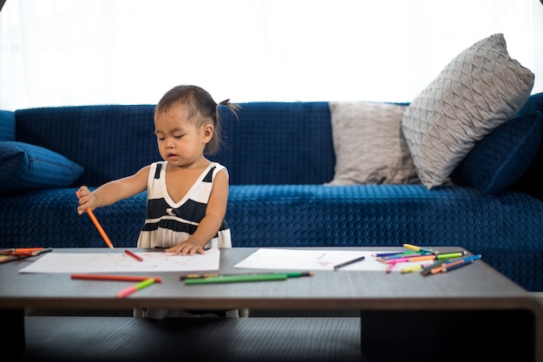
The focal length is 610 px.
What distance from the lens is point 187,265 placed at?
1009 millimetres

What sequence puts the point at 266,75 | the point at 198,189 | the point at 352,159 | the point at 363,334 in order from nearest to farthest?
the point at 363,334 < the point at 198,189 < the point at 352,159 < the point at 266,75

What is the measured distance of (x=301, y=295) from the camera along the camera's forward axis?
2.57 ft

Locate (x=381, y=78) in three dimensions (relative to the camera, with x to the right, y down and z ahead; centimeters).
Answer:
(50, -46, 277)

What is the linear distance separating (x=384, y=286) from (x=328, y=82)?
2.04 meters

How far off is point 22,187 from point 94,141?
1.73ft

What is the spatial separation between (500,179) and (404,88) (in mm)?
1049

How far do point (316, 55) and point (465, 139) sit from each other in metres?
1.04

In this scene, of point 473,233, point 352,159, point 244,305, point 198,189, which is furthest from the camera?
point 352,159

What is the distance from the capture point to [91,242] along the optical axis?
6.11 ft

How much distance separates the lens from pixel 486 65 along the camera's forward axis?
1.94 meters

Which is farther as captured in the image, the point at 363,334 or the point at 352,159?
the point at 352,159

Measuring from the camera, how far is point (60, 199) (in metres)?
1.91

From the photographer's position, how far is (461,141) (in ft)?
6.35

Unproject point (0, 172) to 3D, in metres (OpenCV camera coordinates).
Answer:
(-0.84, -0.03, 1.88)

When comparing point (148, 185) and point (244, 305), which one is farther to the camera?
point (148, 185)

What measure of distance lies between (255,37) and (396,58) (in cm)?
65

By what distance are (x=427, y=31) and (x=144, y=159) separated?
137cm

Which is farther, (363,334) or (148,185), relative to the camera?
(148,185)

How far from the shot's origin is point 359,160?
224 centimetres

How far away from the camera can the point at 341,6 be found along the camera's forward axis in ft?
9.07

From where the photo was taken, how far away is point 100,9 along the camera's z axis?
285 centimetres

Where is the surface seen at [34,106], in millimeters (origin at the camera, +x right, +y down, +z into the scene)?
(-1115, -351, 2875)
